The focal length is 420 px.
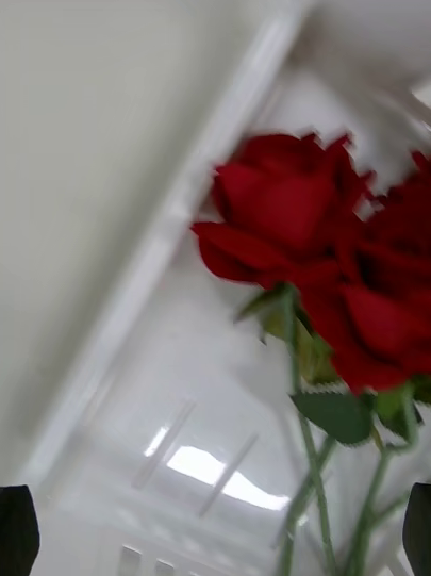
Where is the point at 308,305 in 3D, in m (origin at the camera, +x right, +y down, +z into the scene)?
(0.039, 0.007, 0.175)

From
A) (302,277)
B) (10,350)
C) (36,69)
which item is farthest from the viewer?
(10,350)

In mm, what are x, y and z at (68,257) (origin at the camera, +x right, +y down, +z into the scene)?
(-87, -18, 246)

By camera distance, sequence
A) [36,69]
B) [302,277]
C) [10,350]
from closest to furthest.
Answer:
[302,277]
[36,69]
[10,350]

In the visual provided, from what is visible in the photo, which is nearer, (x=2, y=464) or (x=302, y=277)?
(x=302, y=277)

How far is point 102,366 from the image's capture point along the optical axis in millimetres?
228

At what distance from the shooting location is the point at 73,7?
21.6cm

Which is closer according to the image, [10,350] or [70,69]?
[70,69]

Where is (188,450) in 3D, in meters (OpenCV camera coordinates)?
(-0.017, 0.106, 0.272)

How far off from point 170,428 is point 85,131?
0.186m

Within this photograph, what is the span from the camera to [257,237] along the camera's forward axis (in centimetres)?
17.7

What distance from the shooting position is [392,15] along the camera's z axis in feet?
0.585

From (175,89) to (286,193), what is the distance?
0.104 meters

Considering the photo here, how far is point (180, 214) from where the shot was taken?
206mm

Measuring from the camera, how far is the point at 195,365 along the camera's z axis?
10.26 inches

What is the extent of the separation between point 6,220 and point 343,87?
0.662 ft

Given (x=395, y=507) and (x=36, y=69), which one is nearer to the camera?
(x=36, y=69)

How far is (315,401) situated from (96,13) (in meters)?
0.234

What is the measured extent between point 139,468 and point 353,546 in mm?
164

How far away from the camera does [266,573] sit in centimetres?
29.7

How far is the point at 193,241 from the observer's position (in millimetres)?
244

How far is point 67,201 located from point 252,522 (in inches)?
9.59

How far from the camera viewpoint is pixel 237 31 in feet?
0.736
